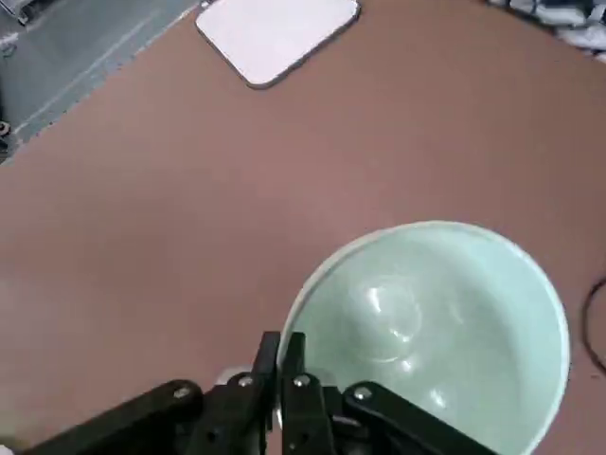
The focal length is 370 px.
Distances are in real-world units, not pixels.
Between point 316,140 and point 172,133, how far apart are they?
286 mm

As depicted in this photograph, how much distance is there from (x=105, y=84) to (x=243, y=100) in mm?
382

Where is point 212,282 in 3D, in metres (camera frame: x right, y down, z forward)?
(-0.130, 0.071, 0.518)

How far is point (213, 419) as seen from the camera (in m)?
0.084

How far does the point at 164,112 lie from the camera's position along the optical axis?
702 mm

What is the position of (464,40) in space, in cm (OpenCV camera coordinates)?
(23.9, -28.8, 54.5)

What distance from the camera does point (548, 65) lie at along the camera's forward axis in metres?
0.484

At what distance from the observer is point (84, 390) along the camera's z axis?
516 mm

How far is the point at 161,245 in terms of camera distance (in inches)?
22.64

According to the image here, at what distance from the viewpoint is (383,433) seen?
94 mm

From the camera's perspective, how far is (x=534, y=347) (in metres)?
0.153

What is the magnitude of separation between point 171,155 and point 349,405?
0.627m

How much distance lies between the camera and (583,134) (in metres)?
0.435

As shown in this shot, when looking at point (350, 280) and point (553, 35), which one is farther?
point (553, 35)

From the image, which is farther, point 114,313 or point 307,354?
point 114,313

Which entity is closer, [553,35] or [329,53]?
[553,35]

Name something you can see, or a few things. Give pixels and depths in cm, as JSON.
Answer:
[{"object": "small bowl", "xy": [446, 332], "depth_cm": 17.5}]

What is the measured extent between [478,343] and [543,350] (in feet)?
0.087
